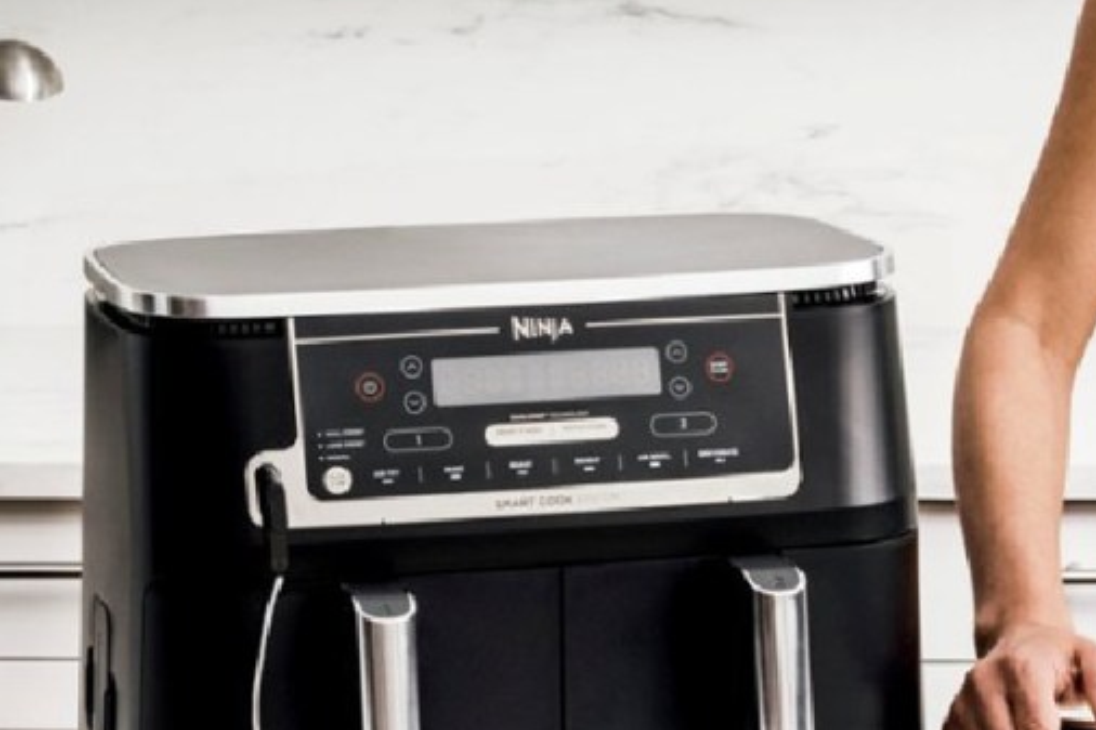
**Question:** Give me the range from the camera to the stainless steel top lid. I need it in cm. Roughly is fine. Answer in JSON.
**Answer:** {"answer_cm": 211}

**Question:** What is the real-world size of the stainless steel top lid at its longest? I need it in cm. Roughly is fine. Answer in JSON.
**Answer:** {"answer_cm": 41}

